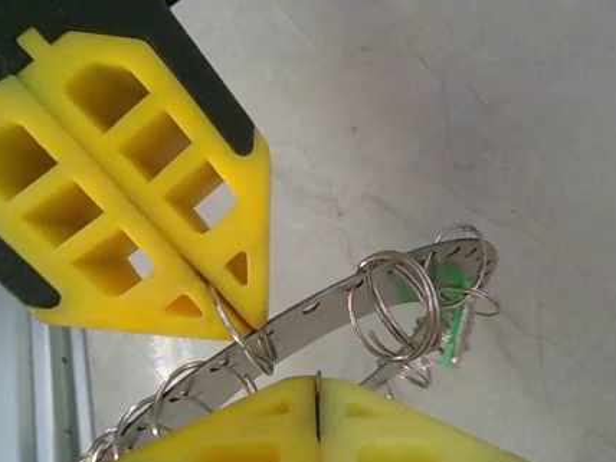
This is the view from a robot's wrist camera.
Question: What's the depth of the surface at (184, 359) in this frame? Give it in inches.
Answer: 11.4in

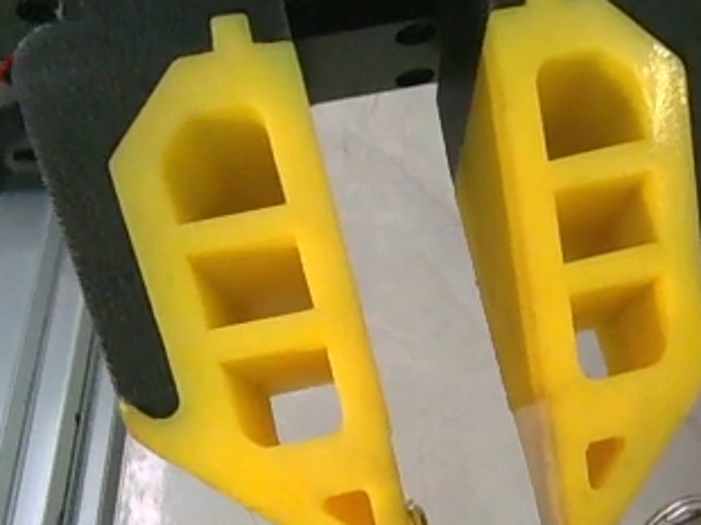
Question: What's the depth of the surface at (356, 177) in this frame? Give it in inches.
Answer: 14.2in

